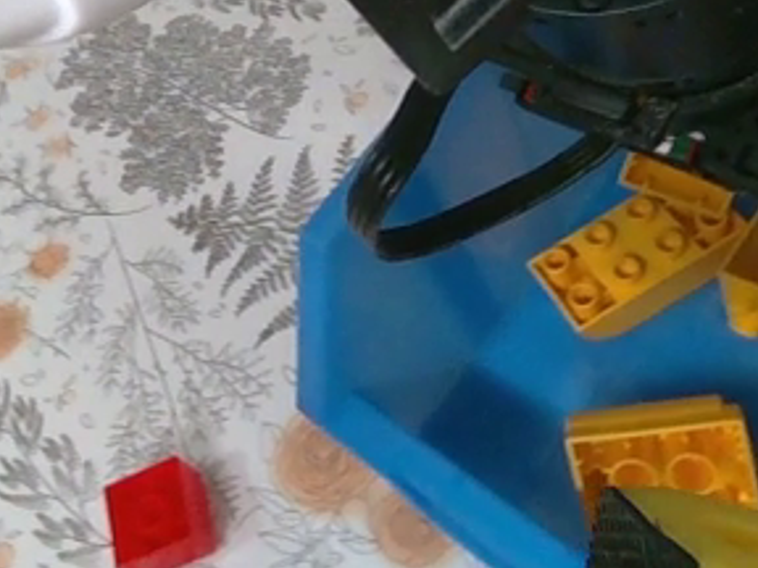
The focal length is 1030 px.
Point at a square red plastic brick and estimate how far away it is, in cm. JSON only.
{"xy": [159, 506], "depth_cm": 36.1}
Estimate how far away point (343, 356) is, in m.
0.309
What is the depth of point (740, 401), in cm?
31.6
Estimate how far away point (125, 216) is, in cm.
47.8
